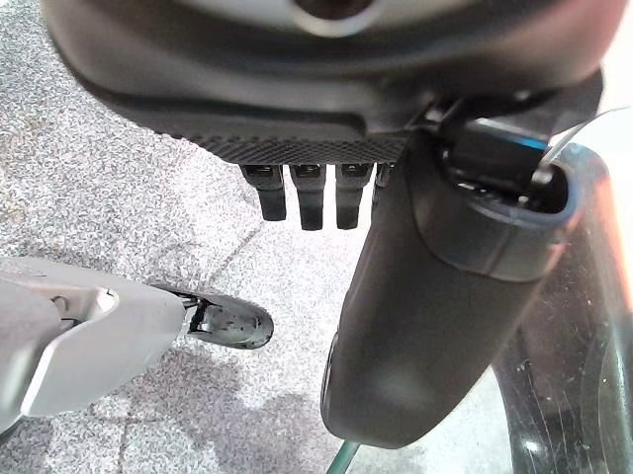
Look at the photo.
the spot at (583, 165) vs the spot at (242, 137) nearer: the spot at (242, 137)
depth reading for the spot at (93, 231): 41.4 centimetres
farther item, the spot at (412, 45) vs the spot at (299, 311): the spot at (299, 311)
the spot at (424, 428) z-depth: 7.7 centimetres
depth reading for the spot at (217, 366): 43.9 centimetres
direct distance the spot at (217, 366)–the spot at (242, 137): 44.6 centimetres
